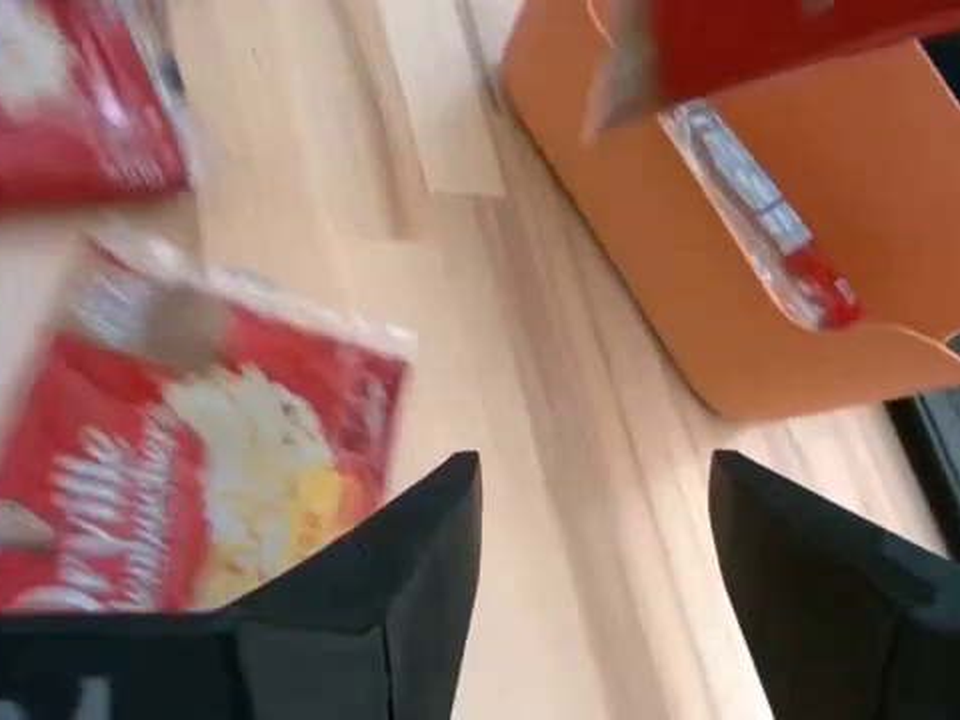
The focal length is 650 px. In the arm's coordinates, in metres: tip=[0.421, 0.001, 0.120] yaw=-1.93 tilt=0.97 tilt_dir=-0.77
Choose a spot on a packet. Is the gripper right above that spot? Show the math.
Packet: pixel (193, 463)
Going straight down, the gripper lands at: (370, 588)
Offset right in the image ≈ -0.060 m
Offset up in the image ≈ 0.026 m
Image right, in the arm's axes = (cos(yaw), sin(yaw)) = (cos(-1.93), sin(-1.93)) = (-0.352, -0.936)
Image up, in the arm's axes = (-sin(yaw), cos(yaw)) = (0.936, -0.352)
Move = offset right × image right + offset up × image up = -0.060 × (-0.352, -0.936) + 0.026 × (0.936, -0.352) = (0.045, 0.047) m
New position = tip + move = (0.421, 0.001) + (0.045, 0.047) = (0.466, 0.048) m
Length of the move = √(0.045² + 0.047²) = 0.065 m
Lined up (within 0.02 m)? 0.065 ≥ 0.02, so no
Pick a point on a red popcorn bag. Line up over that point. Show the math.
Red popcorn bag: pixel (47, 109)
Going straight down, the gripper lands at: (370, 588)
Offset right in the image ≈ -0.124 m
Offset up in the image ≈ 0.122 m
Image right, in the arm's axes = (cos(yaw), sin(yaw)) = (cos(-1.93), sin(-1.93)) = (-0.352, -0.936)
Image up, in the arm's axes = (-sin(yaw), cos(yaw)) = (0.936, -0.352)
Move = offset right × image right + offset up × image up = -0.124 × (-0.352, -0.936) + 0.122 × (0.936, -0.352) = (0.158, 0.073) m
New position = tip + move = (0.421, 0.001) + (0.158, 0.073) = (0.579, 0.074) m
Length of the move = √(0.158² + 0.073²) = 0.174 m
Lined up to begin with (within 0.02 m)? 0.174 ≥ 0.02, so no
